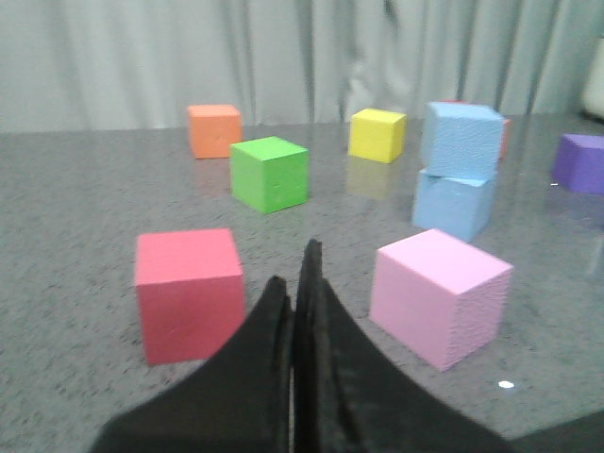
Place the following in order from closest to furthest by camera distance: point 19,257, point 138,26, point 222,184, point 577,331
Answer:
point 577,331 → point 19,257 → point 222,184 → point 138,26

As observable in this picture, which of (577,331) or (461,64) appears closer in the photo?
(577,331)

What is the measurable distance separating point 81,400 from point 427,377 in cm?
20.1

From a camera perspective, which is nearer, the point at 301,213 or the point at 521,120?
the point at 301,213

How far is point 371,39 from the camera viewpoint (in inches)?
31.94

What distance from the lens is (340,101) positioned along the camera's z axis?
854mm

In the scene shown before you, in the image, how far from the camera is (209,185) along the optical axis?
547 millimetres

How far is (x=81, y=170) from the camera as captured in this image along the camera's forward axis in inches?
22.38

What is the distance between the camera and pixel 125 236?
427mm

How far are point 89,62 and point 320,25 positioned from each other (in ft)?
1.190

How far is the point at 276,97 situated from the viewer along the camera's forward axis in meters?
0.796

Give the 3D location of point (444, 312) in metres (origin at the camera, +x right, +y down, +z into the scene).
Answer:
(0.085, 0.064, 0.280)

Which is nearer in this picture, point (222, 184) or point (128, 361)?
point (128, 361)

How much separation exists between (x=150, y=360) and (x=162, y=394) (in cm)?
23.8

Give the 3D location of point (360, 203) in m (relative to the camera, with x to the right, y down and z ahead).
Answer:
(0.065, -0.003, 0.525)

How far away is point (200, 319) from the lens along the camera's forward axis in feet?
0.912

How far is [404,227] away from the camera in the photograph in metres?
0.474

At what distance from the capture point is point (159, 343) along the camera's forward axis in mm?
278

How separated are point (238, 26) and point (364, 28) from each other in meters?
0.221

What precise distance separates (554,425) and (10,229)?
1.482 ft

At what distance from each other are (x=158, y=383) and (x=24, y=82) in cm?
58.0

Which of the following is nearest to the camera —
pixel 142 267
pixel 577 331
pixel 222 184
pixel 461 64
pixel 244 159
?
pixel 142 267

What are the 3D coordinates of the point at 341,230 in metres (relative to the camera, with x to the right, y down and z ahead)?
(0.038, 0.025, 0.460)
